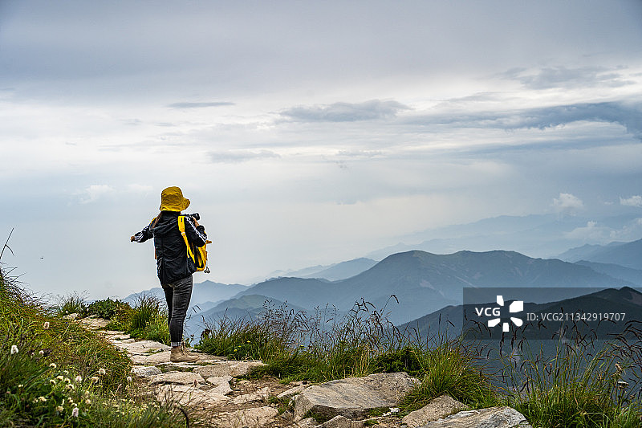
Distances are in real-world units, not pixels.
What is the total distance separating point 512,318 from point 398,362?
146 centimetres

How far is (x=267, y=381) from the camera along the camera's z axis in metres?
6.71

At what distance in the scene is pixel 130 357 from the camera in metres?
7.56

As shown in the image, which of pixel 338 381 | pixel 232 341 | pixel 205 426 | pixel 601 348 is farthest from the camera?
pixel 232 341

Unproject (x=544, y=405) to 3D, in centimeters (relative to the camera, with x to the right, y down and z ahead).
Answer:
(191, 163, 439)

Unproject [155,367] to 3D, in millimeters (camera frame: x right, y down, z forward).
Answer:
(-2261, 2091, 7008)

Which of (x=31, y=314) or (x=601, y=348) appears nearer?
(x=601, y=348)

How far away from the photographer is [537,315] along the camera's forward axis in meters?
5.84

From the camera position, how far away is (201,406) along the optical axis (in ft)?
17.3

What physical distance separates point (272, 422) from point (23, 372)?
7.61ft

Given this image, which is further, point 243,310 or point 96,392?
point 243,310

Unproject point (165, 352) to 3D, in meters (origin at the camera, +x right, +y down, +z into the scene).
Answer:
(-2.55, 2.27, 8.44)

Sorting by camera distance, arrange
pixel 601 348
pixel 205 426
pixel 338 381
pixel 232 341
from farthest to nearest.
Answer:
pixel 232 341, pixel 338 381, pixel 601 348, pixel 205 426

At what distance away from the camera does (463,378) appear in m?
5.41

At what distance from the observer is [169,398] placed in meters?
4.16

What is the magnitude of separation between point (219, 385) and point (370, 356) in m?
1.91

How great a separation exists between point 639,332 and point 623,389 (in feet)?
1.66

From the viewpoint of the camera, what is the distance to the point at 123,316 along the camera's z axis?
11.5m

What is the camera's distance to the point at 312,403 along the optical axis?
200 inches

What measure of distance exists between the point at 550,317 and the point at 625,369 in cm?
176

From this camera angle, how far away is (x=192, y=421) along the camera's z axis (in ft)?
12.6

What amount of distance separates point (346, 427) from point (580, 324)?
247 centimetres
